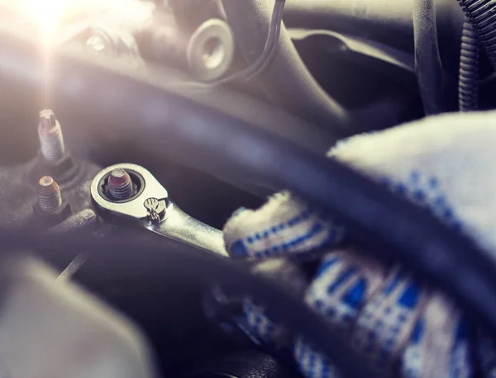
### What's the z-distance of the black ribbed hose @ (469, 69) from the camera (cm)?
Estimated at 50.2 cm.

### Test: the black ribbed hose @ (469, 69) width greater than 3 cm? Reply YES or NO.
NO

